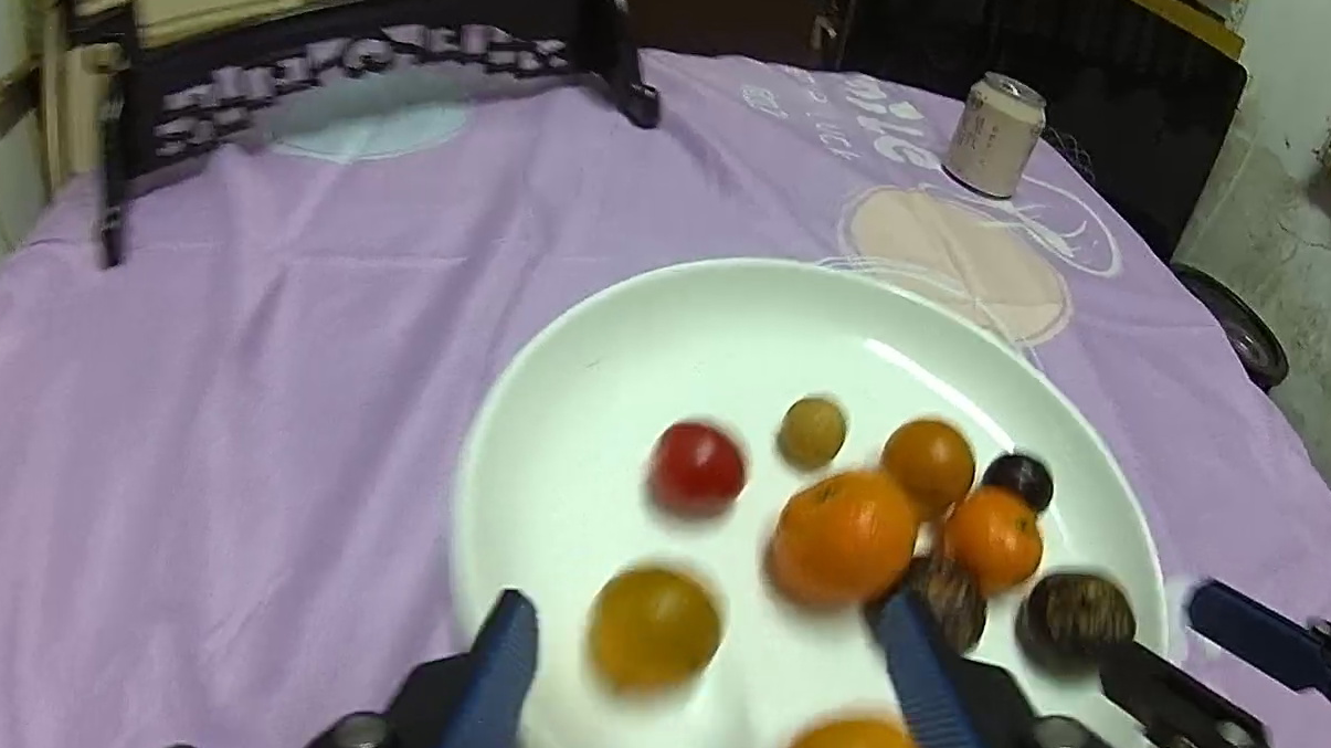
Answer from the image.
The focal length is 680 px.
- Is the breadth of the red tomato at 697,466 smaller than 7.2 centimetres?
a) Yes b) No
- a
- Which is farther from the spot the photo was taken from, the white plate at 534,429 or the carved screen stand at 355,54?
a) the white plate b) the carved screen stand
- b
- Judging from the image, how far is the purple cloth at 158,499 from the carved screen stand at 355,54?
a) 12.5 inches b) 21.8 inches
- a
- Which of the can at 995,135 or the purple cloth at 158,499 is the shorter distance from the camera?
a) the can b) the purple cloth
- b
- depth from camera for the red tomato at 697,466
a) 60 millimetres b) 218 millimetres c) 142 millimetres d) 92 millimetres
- b
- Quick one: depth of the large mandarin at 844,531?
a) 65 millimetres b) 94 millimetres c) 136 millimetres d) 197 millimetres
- d
